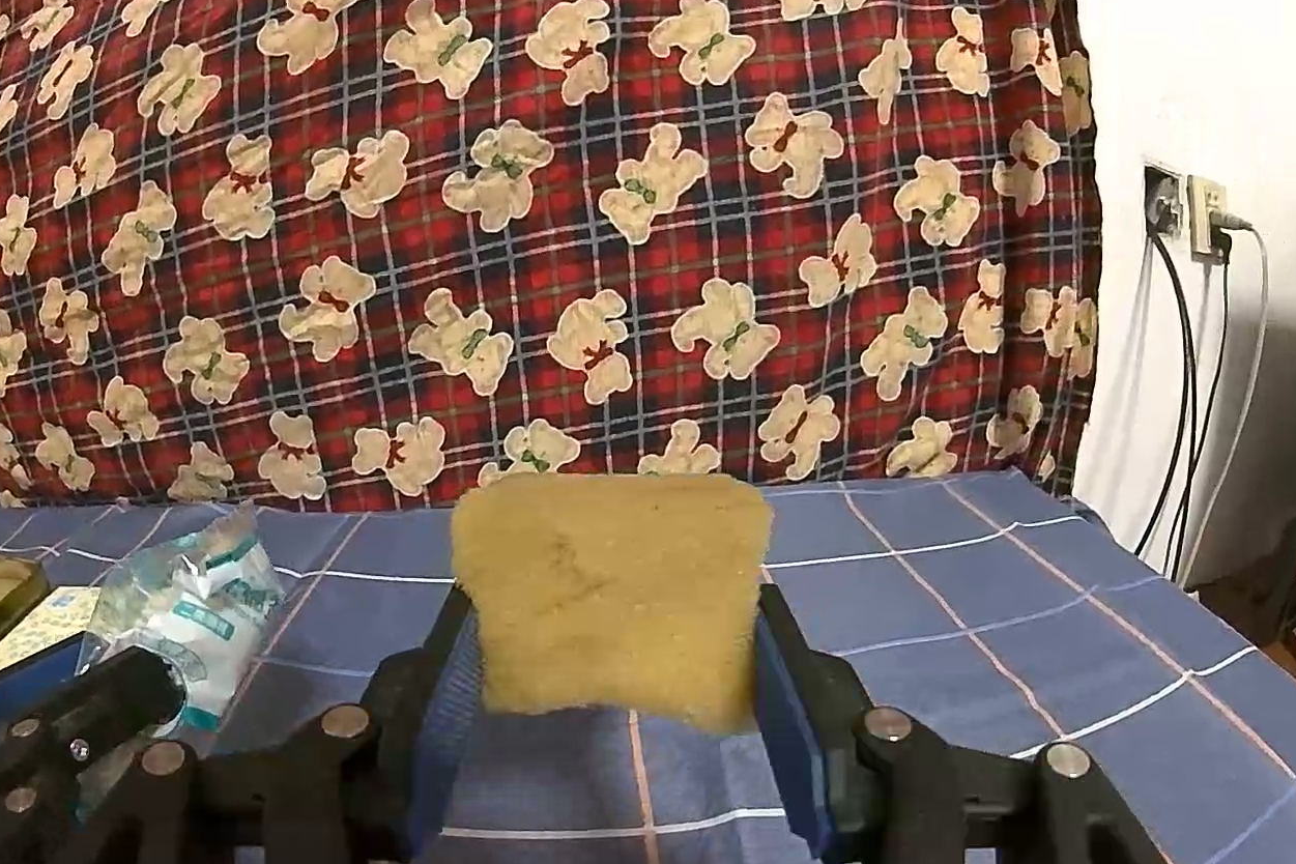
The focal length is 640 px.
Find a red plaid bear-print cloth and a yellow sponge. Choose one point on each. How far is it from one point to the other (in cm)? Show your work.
Red plaid bear-print cloth: pixel (405, 116), depth ≈ 37.0 cm
Yellow sponge: pixel (612, 588), depth ≈ 10.5 cm
Gap across the image ≈ 27.4 cm
Depth gap = 37.0 − 10.5 = 26.5 cm
Distance = √(gap across the image² + depth gap²) = √(27.4² + 26.5²) = 38.1 cm
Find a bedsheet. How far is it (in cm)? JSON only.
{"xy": [980, 607], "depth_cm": 29.9}
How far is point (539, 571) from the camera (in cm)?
10.9
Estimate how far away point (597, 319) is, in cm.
43.6
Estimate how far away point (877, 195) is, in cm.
41.5
